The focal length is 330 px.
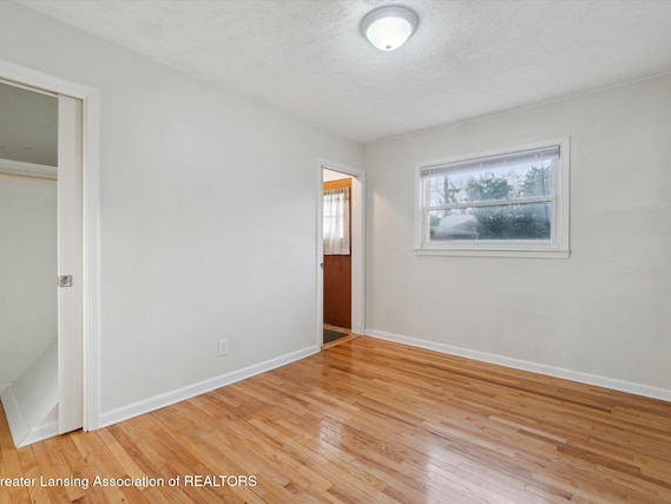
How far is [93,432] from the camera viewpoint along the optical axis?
208 cm

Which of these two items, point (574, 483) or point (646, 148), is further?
point (646, 148)

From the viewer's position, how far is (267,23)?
200 cm

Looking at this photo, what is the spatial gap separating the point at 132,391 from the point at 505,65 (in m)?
3.54

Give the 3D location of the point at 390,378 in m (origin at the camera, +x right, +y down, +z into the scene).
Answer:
(0.50, 1.13, 3.02)

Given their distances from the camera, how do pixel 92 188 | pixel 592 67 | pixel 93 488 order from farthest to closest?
pixel 592 67, pixel 92 188, pixel 93 488

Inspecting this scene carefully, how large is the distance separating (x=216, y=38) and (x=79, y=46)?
0.83m

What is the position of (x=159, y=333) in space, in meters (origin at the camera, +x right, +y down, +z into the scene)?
(-1.29, 0.60, 2.43)

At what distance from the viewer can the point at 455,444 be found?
2019 millimetres

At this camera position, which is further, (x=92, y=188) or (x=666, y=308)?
(x=666, y=308)

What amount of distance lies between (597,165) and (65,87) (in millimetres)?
3962

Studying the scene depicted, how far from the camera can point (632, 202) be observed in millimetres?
2735

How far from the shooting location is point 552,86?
2.81 m

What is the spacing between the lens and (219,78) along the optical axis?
105 inches

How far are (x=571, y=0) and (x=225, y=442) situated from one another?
3171mm

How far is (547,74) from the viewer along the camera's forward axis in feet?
8.58

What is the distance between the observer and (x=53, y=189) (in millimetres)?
2790

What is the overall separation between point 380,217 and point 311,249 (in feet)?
3.56

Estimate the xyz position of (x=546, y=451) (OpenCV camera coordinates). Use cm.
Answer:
(122, 115, 196)

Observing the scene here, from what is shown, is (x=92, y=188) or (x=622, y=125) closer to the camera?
(x=92, y=188)

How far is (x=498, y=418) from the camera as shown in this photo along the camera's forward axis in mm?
2336

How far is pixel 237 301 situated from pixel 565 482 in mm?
2486

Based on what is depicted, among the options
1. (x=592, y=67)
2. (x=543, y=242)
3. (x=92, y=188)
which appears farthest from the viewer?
(x=543, y=242)
